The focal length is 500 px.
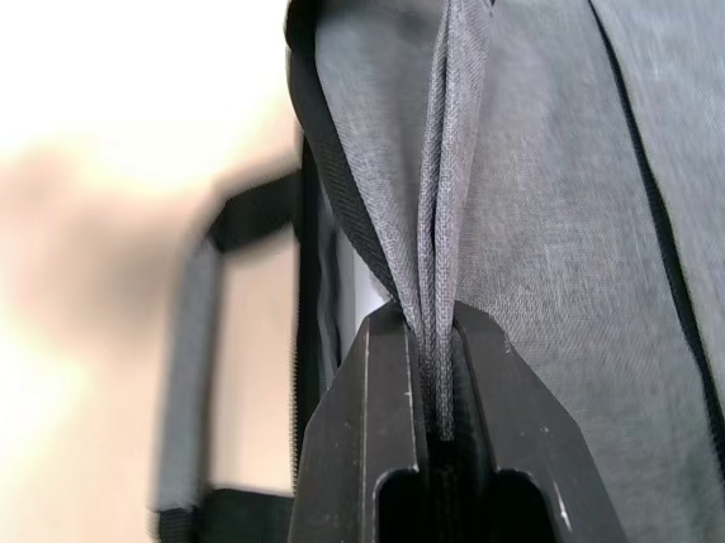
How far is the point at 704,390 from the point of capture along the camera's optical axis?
0.09 meters

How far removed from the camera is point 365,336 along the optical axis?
0.252 feet

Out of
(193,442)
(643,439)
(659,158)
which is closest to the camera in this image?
(643,439)

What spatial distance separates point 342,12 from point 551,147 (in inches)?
2.50

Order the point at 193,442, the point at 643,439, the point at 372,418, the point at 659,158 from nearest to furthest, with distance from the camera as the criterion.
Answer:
the point at 372,418 → the point at 643,439 → the point at 659,158 → the point at 193,442

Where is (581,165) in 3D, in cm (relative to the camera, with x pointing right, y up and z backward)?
(5.2, 2.5, -11.5)

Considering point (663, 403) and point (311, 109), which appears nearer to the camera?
point (663, 403)

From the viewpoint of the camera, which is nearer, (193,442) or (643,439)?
(643,439)

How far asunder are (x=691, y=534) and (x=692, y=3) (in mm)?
137

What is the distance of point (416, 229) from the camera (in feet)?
0.29

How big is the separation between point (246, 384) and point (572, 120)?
134mm

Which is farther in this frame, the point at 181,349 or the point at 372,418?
the point at 181,349

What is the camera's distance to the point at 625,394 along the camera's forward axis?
0.09 m

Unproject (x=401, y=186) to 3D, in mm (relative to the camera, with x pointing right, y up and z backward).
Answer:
(7, 16, -94)

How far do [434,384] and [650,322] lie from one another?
0.174ft

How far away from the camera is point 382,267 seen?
0.09 meters

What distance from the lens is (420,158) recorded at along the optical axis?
0.10 metres

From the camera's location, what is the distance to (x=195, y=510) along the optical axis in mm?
141

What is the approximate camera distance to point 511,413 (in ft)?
0.21

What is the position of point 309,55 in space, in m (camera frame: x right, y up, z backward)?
(-0.013, 0.054, -0.124)

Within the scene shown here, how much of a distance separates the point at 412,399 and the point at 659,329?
62 mm

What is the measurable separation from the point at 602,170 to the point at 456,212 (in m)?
0.05

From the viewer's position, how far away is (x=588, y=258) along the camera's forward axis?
104 millimetres
